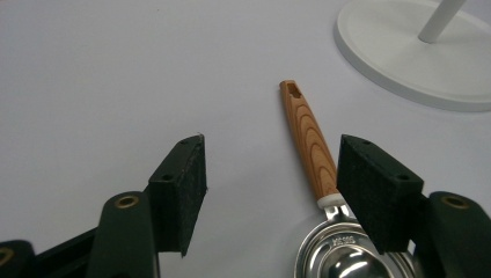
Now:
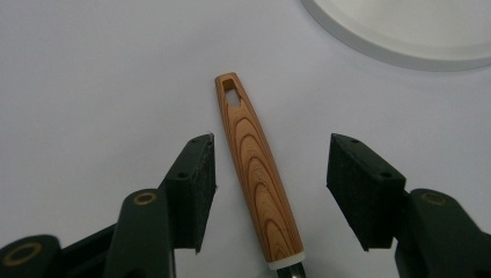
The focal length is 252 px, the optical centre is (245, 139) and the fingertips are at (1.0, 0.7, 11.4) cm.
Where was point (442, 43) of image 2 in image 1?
[442, 89]
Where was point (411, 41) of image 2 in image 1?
[419, 84]
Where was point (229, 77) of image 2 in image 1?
[292, 82]
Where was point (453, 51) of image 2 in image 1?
[449, 95]
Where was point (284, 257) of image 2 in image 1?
[332, 193]
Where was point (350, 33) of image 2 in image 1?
[376, 72]
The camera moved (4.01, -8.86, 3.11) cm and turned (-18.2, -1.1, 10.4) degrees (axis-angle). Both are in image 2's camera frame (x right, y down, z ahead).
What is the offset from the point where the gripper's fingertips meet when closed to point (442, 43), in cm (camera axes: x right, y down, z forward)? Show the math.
In image 1: (442, 89)
Lens distortion: small
With the camera's turn undone = (442, 89) rotated by (18.2, 1.1, -10.4) degrees = (459, -49)
Disparity in y = -49 - 43 = -92 px
Pixels from centre = -49 - 139 = -188 px
Depth = (focal length · move down - pixels from centre · move ahead) / disparity = (252 · (-8.86) - (-188) · 3.11) / (-92) = (-2232.72 - (-584.68)) / (-92) = -1648.04 / (-92) = 17.9 cm
Right of the camera ≈ 14.2 cm
Down from the camera ≈ -6.8 cm
Offset = (right, down, depth) - fingertips = (14.2, -6.8, 17.9) - (1.0, 0.7, 11.4) = (13.2, -7.5, 6.5) cm
Would the fingertips close on that exact spot? no
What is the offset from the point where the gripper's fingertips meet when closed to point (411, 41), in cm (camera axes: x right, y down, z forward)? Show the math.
In image 1: (419, 84)
Lens distortion: small
With the camera's turn undone = (419, 84) rotated by (18.2, 1.1, -10.4) degrees = (432, -50)
Disparity in y = -50 - 41 = -91 px
Pixels from centre = -50 - 139 = -189 px
Depth = (focal length · move down - pixels from centre · move ahead) / disparity = (252 · (-8.86) - (-189) · 3.11) / (-91) = (-2232.72 - (-587.79)) / (-91) = -1644.93 / (-91) = 18.1 cm
Right of the camera ≈ 12.1 cm
Down from the camera ≈ -7.1 cm
Offset = (right, down, depth) - fingertips = (12.1, -7.1, 18.1) - (1.0, 0.7, 11.4) = (11.1, -7.8, 6.7) cm
Would the fingertips close on that exact spot? no
